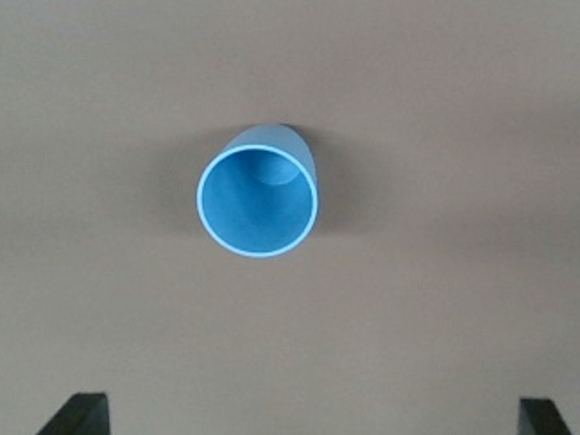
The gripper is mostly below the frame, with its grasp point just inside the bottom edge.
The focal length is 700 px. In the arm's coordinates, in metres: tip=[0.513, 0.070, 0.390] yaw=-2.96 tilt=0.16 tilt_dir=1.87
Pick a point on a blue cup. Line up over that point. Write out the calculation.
Blue cup: pixel (260, 185)
Where the gripper would land: (337, 102)
Gap right in the image ≈ -0.061 m
Gap up in the image ≈ -0.062 m
Image right, in the arm's axes = (cos(yaw), sin(yaw)) = (cos(-2.96), sin(-2.96)) = (-0.984, -0.181)
Image up, in the arm's axes = (-sin(yaw), cos(yaw)) = (0.181, -0.984)
Move = gap right × image right + gap up × image up = -0.061 × (-0.984, -0.181) + (-0.062) × (0.181, -0.984) = (0.049, 0.072) m
Goal = tip + move = (0.513, 0.070) + (0.049, 0.072) = (0.562, 0.142) m
Length of the move = √(0.049² + 0.072²) = 0.087 m
Lined up already (within 0.02 m)? 0.087 ≥ 0.02, so no
